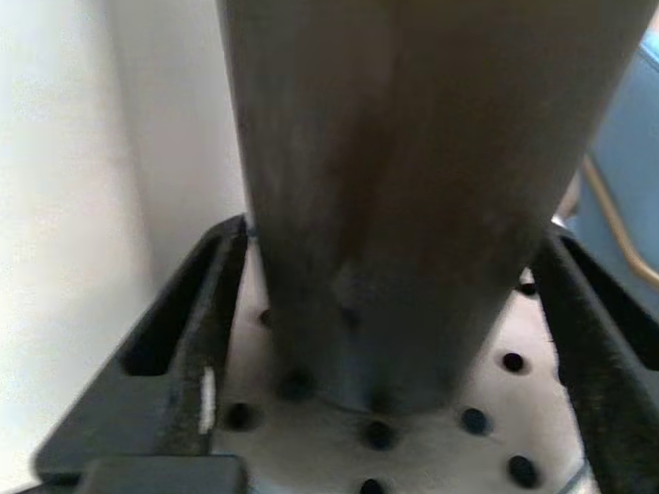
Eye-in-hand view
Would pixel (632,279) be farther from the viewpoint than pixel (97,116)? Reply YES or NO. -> YES
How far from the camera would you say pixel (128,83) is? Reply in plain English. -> Maybe 4.5 inches.
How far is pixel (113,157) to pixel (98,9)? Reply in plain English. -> My estimate is 1.4 inches.
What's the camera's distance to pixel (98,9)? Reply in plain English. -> I'd estimate 4.0 inches.
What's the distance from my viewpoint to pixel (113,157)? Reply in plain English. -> 4.8 inches from the camera.
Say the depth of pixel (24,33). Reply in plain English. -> Roughly 3.8 inches from the viewpoint.
